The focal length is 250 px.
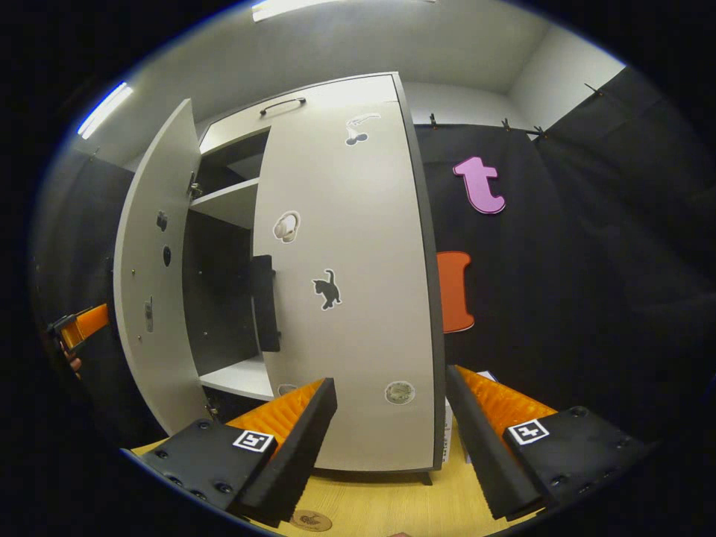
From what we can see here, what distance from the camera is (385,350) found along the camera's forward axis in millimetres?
287

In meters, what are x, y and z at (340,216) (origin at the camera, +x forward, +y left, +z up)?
(0.317, 0.025, 0.080)

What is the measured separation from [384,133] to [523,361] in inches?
35.57

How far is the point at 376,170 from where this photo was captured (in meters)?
0.319

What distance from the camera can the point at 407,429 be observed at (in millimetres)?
267

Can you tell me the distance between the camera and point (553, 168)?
2.278 ft

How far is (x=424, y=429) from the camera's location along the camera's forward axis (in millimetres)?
263

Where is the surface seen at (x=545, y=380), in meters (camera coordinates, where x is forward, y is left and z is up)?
(0.624, -0.726, -0.502)

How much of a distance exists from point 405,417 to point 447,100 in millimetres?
1883

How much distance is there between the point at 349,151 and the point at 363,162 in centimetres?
3.5

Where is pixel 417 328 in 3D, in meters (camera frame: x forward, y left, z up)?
(0.284, -0.073, -0.086)

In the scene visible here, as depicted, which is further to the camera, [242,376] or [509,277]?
[509,277]

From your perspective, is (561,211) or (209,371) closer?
(209,371)

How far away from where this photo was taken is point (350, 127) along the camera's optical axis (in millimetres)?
341

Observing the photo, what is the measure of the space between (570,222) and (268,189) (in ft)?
3.363

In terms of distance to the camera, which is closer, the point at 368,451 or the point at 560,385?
the point at 368,451

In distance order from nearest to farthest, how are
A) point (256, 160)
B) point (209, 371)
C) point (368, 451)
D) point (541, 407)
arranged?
point (541, 407), point (368, 451), point (209, 371), point (256, 160)

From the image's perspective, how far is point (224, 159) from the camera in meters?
0.506

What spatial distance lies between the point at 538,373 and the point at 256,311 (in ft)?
3.171

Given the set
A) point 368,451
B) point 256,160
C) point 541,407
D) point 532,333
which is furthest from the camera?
point 532,333

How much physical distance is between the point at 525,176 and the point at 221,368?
1.279 meters

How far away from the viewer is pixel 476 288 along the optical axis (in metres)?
0.712

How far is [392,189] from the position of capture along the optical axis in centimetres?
31.1
